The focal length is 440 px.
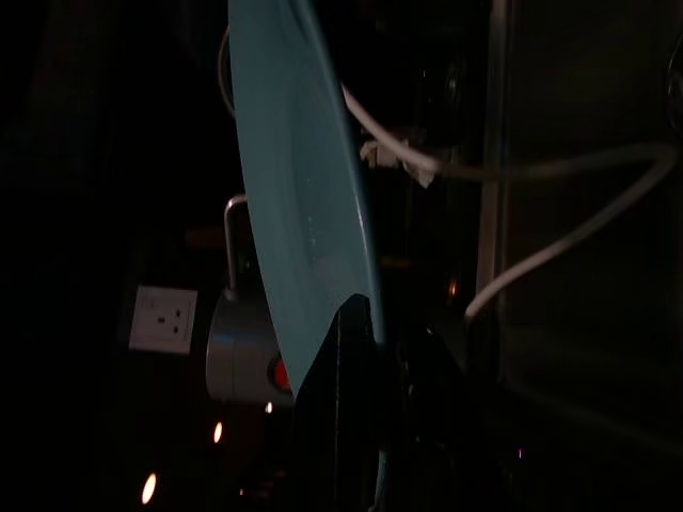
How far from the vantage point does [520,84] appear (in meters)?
0.46

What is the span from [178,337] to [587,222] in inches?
19.10

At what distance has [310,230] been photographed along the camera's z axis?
183 mm

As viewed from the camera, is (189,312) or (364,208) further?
(189,312)

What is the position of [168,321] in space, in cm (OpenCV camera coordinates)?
(-23.1, 8.7, 55.7)

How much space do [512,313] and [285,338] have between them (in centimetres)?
26.1

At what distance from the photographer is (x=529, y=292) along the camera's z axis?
41.1 cm

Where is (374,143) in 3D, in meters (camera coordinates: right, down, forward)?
(0.031, -0.129, 0.508)

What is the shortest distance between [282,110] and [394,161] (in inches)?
13.77

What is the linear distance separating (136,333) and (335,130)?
1.843 feet

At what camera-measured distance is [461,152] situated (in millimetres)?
515

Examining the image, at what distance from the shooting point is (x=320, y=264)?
0.580 feet

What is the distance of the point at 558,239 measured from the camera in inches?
16.29

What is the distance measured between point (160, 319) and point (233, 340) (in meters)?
0.21

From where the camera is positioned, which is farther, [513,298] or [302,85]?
[513,298]

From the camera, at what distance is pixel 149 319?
55.9cm

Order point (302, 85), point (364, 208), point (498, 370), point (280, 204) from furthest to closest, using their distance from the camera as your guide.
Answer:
point (498, 370) → point (280, 204) → point (302, 85) → point (364, 208)

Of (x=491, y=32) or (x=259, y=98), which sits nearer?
(x=259, y=98)

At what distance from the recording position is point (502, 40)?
0.48 meters

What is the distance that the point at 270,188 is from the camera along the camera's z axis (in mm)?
217

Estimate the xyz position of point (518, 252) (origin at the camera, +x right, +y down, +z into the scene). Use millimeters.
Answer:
(168, -2, 428)

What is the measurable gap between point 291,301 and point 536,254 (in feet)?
0.94

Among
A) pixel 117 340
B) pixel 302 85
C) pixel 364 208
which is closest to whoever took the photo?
pixel 364 208
